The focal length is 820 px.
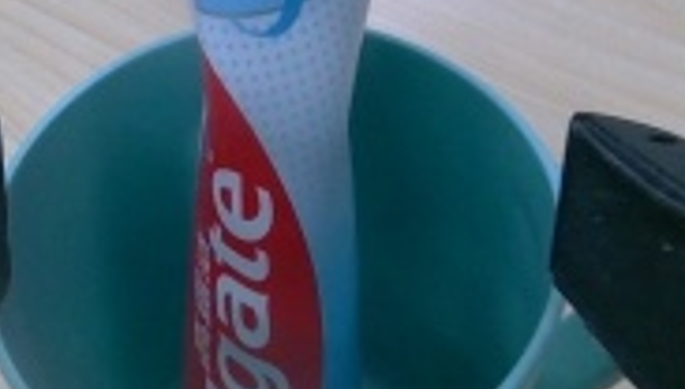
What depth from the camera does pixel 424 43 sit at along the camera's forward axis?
0.290 meters

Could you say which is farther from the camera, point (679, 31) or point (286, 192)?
point (679, 31)

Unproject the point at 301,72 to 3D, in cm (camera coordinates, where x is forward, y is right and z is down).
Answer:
(10.7, -0.6, -1.6)

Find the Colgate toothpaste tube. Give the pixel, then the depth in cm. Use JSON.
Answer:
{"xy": [267, 155], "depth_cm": 11.1}

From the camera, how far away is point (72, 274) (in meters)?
0.149

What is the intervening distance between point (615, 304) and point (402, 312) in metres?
0.098

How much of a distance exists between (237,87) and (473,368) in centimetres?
9.5

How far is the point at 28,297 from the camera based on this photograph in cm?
12.4

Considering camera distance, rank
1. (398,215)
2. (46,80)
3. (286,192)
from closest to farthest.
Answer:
(286,192) → (398,215) → (46,80)

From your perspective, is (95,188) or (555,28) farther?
(555,28)

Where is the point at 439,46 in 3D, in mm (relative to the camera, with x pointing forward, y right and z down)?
(289, 33, -52)

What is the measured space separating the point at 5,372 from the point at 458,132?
88 millimetres

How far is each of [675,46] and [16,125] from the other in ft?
0.734

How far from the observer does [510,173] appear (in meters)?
0.140

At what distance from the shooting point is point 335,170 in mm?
117

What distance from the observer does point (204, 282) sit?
0.126 meters

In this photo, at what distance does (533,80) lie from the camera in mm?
279

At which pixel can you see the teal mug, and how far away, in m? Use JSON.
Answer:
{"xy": [447, 230], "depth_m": 0.163}

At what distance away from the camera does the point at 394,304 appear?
0.189 metres
